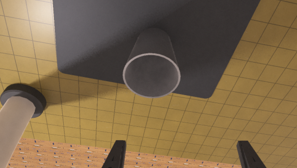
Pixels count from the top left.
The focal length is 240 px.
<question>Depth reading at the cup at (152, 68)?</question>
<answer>The estimated depth of the cup at (152, 68) from the camera is 17.1 inches.</answer>
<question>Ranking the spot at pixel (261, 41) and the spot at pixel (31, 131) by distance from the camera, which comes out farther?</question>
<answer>When the spot at pixel (261, 41) and the spot at pixel (31, 131) are compared by camera distance, the farther is the spot at pixel (31, 131).</answer>
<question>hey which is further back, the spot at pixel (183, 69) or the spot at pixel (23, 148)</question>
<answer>Comparing the spot at pixel (183, 69) with the spot at pixel (23, 148), the object at greater depth is the spot at pixel (23, 148).</answer>
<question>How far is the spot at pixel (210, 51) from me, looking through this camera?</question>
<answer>The camera sees the spot at pixel (210, 51) at a depth of 17.5 inches.</answer>
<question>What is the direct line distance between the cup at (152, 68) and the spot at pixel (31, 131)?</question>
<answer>The spot at pixel (31, 131) lies at a distance from the cup at (152, 68) of about 15.8 inches.</answer>
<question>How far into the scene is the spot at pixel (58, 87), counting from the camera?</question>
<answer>The z-distance from the camera to the spot at pixel (58, 87) is 20.9 inches.</answer>
